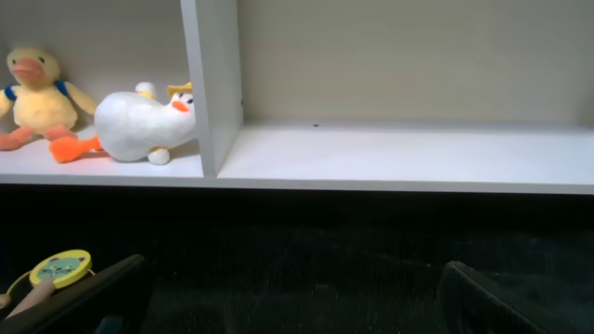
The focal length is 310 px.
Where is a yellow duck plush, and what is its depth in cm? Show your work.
Pixel: (46, 116)
Endpoints: (48, 55), (48, 139)
Size in pixels = 139 - 55 = 84 px
Actual size ≈ 11.1 cm
Depth = focal length × actual size / size in pixels = 310 × 11.1 / 84 = 41.0 cm
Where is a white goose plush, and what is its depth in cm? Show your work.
Pixel: (145, 126)
Endpoints: (122, 161), (123, 92)
Size in pixels = √((123 - 122)² + (161 - 92)²) = 69 px
Actual size ≈ 7.4 cm
Depth = focal length × actual size / size in pixels = 310 × 7.4 / 69 = 33.2 cm
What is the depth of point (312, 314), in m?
0.28
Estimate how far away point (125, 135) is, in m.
0.32
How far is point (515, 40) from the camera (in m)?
0.42
